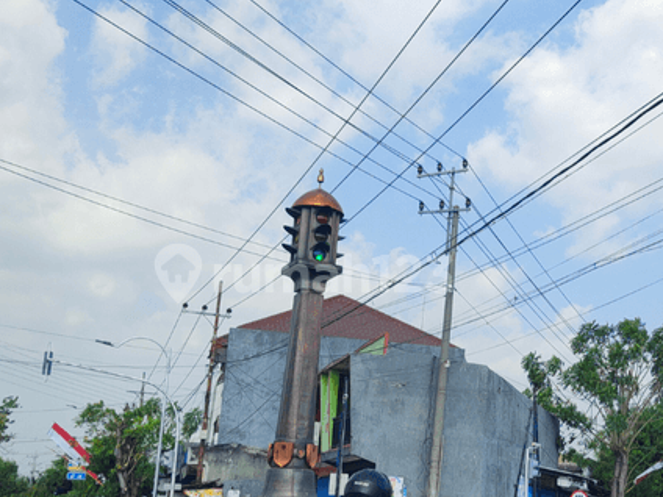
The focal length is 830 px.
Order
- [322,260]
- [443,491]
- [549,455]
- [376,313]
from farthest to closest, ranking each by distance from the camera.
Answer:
[376,313] > [549,455] > [443,491] > [322,260]

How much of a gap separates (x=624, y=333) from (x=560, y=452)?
943cm

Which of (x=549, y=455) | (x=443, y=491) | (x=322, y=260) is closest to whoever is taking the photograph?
(x=322, y=260)

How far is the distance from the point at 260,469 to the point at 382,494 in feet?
105

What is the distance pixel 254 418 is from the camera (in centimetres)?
4220

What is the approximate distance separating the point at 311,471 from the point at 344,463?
14.0 metres

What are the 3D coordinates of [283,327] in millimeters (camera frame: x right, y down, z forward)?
(-2758, 4573, 47503)

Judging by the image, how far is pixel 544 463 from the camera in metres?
36.8

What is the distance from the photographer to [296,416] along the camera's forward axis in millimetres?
15405

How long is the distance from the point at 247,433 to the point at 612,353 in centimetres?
1803

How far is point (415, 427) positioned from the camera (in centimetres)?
2998

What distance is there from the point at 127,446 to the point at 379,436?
26778 millimetres

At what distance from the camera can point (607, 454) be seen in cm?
4211

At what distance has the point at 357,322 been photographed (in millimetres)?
47438

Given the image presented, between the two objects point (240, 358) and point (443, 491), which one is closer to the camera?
point (443, 491)

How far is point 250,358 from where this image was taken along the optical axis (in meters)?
42.1

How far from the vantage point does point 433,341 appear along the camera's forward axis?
150ft

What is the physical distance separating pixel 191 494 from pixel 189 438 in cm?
2665

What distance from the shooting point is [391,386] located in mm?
30264

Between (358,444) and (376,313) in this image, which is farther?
(376,313)

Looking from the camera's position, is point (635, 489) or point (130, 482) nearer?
point (635, 489)

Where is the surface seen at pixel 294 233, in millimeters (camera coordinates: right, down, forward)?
(-724, -284, 16204)

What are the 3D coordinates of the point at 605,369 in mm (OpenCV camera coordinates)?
(11992, 5321, 36442)
